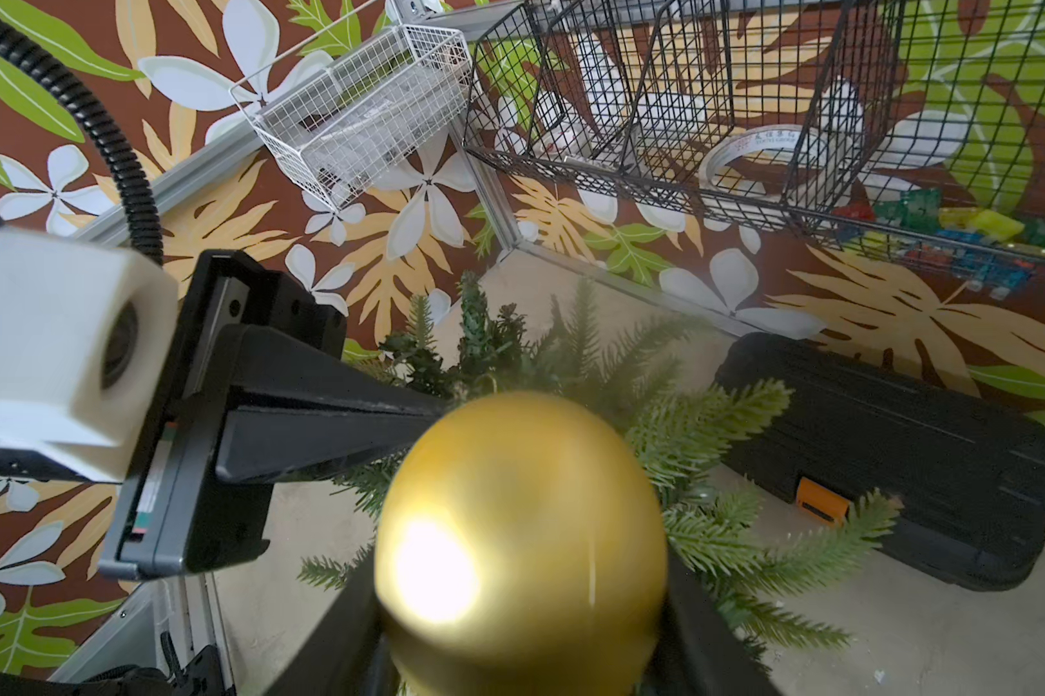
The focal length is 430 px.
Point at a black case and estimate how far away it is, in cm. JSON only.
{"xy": [872, 429], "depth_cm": 38.5}
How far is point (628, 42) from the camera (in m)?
0.446
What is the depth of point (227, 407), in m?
0.138
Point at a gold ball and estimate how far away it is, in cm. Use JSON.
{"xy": [519, 539], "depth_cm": 6.7}
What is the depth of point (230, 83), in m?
0.555
